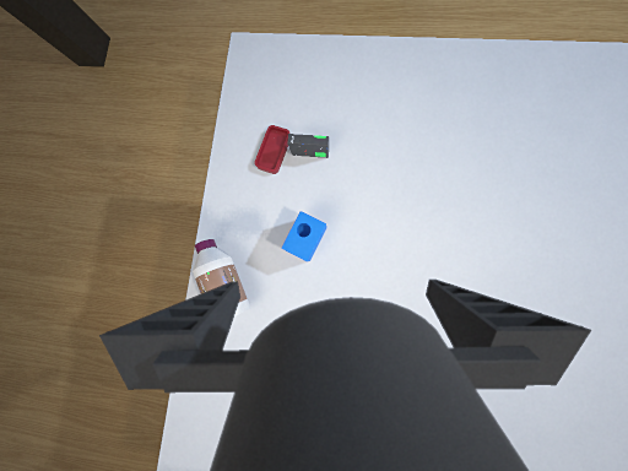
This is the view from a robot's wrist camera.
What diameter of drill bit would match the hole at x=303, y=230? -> approximately 2.1 cm
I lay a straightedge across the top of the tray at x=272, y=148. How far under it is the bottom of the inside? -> approximately 0.8 cm
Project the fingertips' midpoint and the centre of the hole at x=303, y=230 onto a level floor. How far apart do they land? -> approximately 7.0 cm
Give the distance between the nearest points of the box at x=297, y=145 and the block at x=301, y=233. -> approximately 10.7 cm
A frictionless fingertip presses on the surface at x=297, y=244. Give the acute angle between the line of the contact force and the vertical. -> approximately 0°
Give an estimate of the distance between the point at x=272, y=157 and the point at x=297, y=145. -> approximately 5.9 cm
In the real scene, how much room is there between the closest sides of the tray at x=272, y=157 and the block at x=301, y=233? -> approximately 9.3 cm
